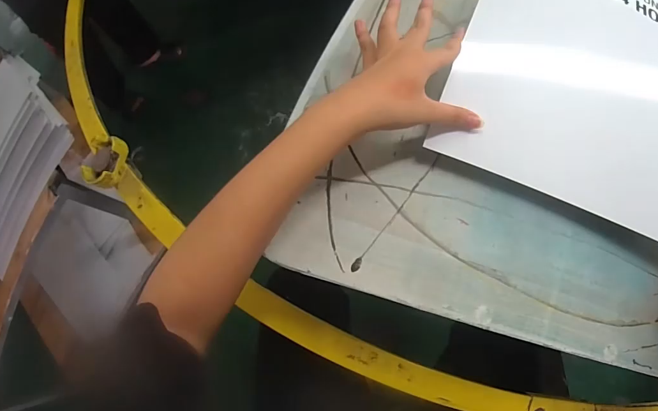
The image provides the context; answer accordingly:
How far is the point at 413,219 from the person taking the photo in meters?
0.337

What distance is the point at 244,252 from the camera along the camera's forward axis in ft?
0.859

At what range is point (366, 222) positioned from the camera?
13.50 inches

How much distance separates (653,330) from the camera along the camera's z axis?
280 millimetres

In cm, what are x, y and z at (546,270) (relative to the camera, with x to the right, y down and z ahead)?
(19.9, 5.7, 31.7)

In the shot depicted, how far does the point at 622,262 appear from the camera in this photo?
1.001 ft

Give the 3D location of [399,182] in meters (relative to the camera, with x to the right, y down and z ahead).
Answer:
(0.062, -0.021, 0.348)

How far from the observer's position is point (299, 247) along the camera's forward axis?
34.8 cm

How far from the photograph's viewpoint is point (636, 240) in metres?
0.307

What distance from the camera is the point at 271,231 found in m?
0.285

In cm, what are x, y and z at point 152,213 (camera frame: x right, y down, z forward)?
(-26.1, 0.1, 53.7)

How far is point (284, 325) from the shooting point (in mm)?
470
